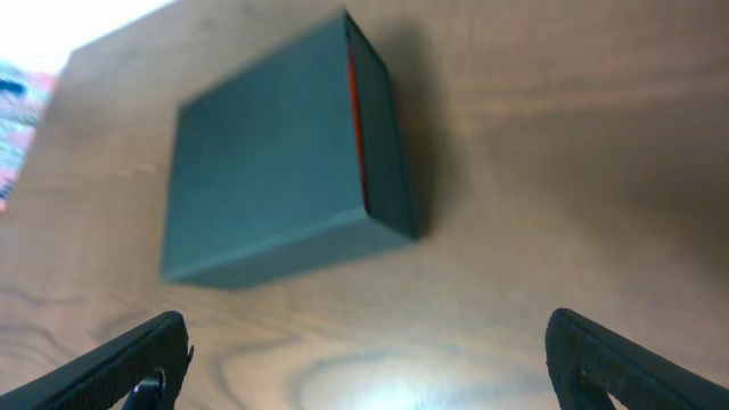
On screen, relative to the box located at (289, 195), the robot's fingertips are lower.
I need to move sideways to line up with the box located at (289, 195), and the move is 4.9 cm left.
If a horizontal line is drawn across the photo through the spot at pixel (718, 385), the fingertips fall above it.
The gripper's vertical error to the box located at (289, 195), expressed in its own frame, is 2.8 cm down.
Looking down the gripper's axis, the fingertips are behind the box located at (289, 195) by 15.8 cm.
